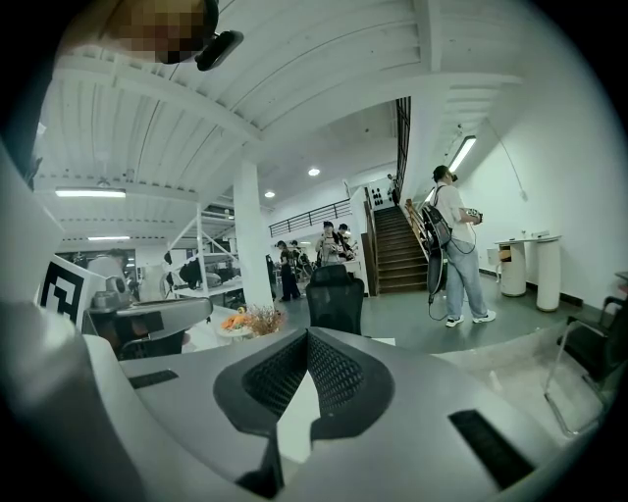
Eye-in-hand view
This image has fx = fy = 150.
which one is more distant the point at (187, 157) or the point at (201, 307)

The point at (187, 157) is deeper.

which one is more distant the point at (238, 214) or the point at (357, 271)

The point at (357, 271) is deeper.

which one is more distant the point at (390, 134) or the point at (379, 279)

The point at (390, 134) is deeper.

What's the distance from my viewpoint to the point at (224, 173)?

I'd say 1.85 meters.

